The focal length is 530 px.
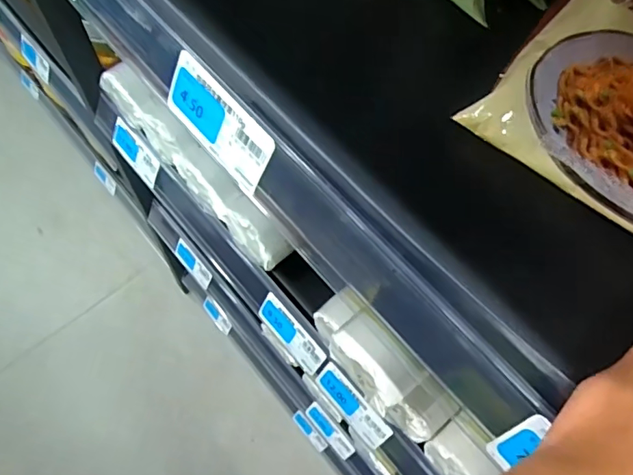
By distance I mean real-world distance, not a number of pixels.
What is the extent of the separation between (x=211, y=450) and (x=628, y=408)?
1010 millimetres

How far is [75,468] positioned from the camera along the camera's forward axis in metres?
1.078

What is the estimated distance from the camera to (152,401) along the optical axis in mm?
1122

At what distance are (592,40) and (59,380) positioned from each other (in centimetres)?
116.3

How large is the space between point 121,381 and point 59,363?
0.434ft

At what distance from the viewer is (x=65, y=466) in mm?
1080

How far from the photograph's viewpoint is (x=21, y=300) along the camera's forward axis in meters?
1.204

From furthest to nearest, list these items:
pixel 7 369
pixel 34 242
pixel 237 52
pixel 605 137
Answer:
pixel 34 242
pixel 7 369
pixel 237 52
pixel 605 137

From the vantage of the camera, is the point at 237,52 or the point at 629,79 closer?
the point at 629,79

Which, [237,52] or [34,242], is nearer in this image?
[237,52]

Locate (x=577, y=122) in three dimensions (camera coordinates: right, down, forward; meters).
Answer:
(0.116, -0.051, 0.234)

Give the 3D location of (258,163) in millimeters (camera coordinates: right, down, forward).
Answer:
(-30, -38, 273)

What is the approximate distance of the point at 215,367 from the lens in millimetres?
1105

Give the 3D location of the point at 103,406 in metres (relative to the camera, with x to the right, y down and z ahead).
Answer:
(-0.454, 0.361, 1.121)

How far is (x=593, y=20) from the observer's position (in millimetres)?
250

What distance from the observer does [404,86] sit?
295 mm

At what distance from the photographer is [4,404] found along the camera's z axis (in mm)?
1063

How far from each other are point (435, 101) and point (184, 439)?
3.215 feet

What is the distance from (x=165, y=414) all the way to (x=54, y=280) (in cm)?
40.4

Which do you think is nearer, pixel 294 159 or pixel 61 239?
pixel 294 159

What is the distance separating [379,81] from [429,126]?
4.1cm

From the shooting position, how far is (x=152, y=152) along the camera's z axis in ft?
1.796

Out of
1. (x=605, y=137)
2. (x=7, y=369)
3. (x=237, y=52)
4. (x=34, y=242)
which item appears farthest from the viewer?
(x=34, y=242)
